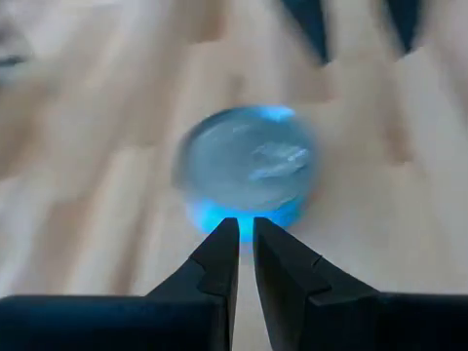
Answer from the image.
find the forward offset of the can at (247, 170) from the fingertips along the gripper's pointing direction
about 8.4 centimeters
